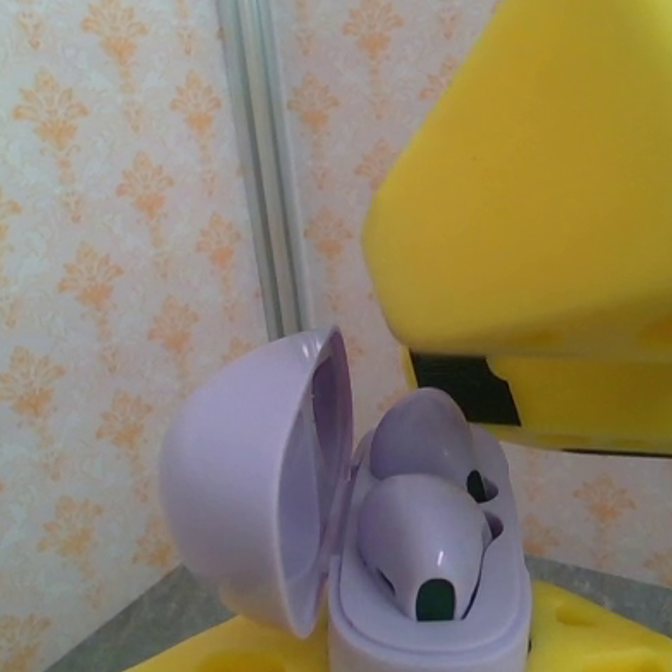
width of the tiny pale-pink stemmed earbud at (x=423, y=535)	0.5 in
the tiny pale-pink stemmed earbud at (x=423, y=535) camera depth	2.4 in
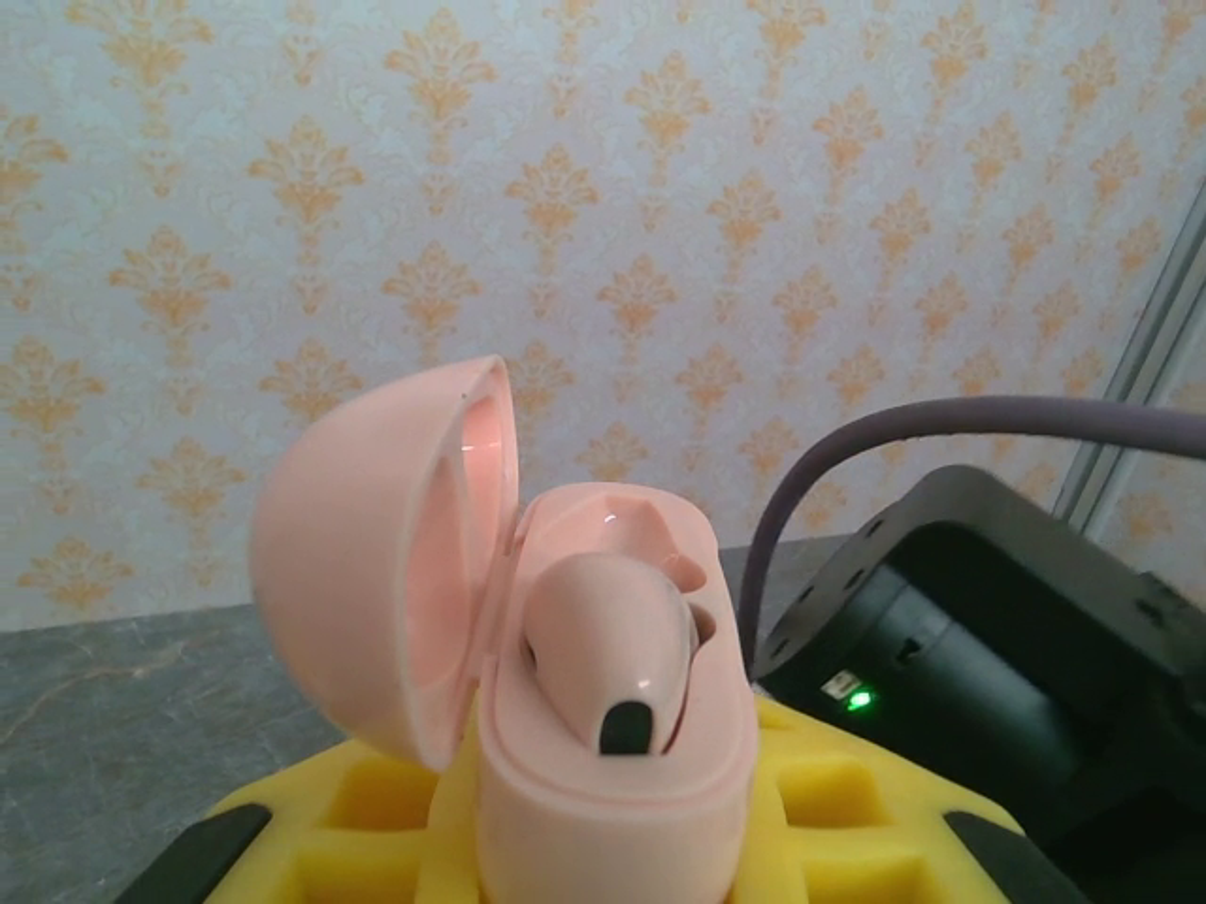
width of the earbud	0.5 in
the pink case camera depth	2.2 in
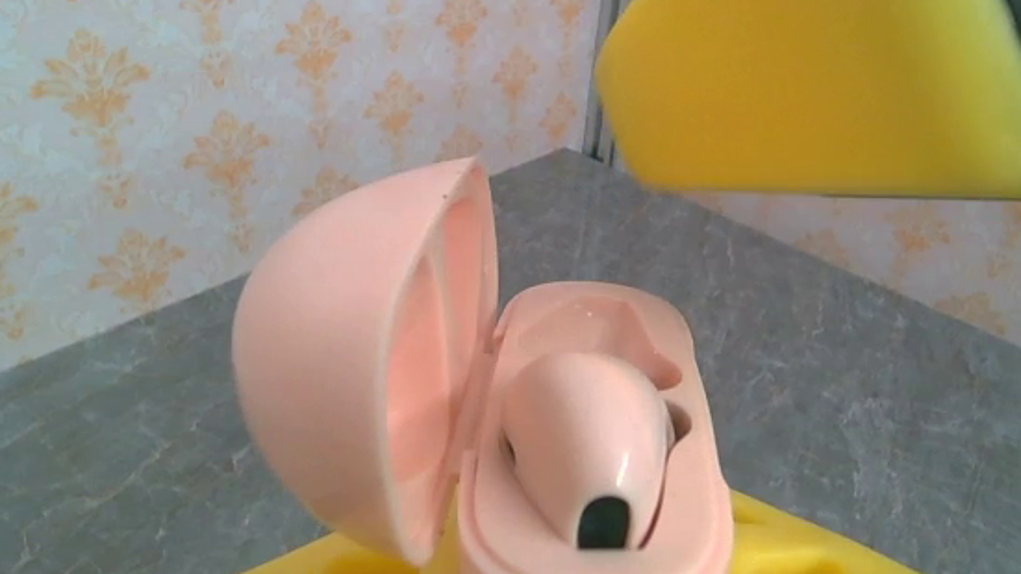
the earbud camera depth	2.1 in
